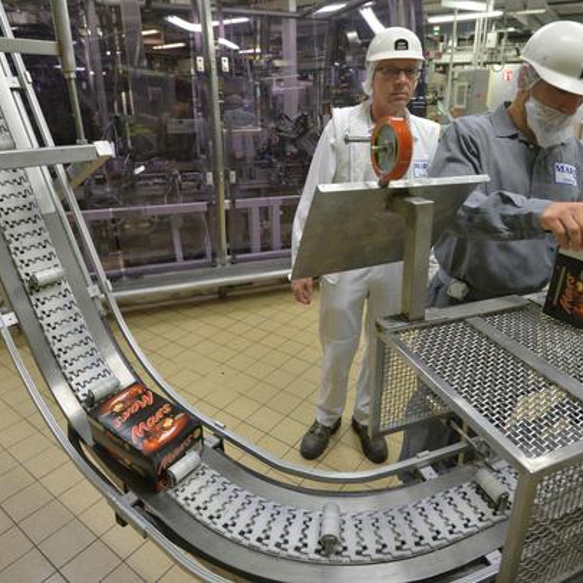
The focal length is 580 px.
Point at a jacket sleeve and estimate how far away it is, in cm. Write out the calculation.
Position in the image: (312, 181)
Edge pixels: (290, 267), (332, 119)
Span in pixels = √((332 - 290)² + (267 - 119)²) = 154 px
Actual span ≈ 67.5 cm
Distance = focal length × actual span / span in pixels = 580 × 67.5 / 154 = 254.2 cm
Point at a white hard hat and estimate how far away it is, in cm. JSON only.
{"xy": [567, 56], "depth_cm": 159.5}
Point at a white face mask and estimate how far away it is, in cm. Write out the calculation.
Position in the image: (552, 122)
Edge pixels: (526, 118), (580, 124)
Span in pixels = √((580 - 526)² + (124 - 118)²) = 54 px
Actual span ≈ 16.9 cm
Distance = focal length × actual span / span in pixels = 580 × 16.9 / 54 = 181.5 cm
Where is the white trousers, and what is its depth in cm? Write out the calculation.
Position in the image: (348, 335)
Edge pixels: (330, 425), (368, 267)
Span in pixels = √((368 - 330)² + (425 - 267)²) = 163 px
Actual span ≈ 74.9 cm
Distance = focal length × actual span / span in pixels = 580 × 74.9 / 163 = 266.5 cm
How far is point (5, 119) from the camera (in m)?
2.013
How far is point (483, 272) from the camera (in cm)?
183.2
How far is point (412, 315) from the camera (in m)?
1.386
